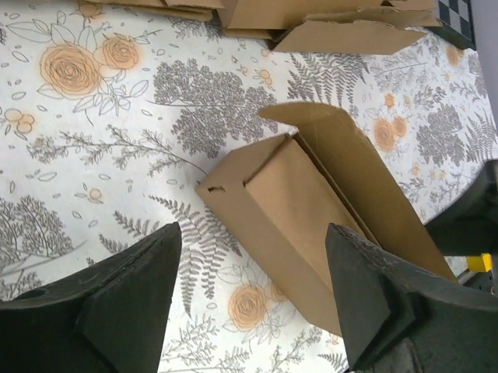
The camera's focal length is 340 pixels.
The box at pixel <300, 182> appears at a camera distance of 222 millimetres.
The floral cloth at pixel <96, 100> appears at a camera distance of 251 millimetres.
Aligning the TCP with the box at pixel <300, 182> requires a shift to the right.
